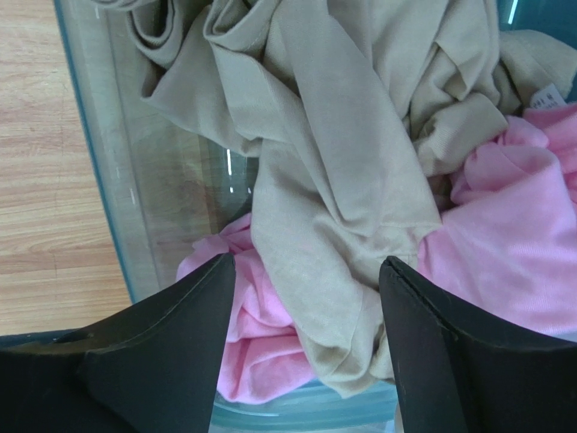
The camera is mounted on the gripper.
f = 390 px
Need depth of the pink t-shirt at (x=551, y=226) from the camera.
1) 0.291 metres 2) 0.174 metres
2
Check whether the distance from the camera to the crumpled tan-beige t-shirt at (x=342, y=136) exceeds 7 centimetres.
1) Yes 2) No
1
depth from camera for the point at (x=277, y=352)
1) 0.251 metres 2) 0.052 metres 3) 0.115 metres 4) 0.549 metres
1
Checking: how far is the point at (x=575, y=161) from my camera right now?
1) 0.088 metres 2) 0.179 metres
2
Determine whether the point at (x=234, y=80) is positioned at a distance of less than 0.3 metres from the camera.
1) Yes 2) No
1
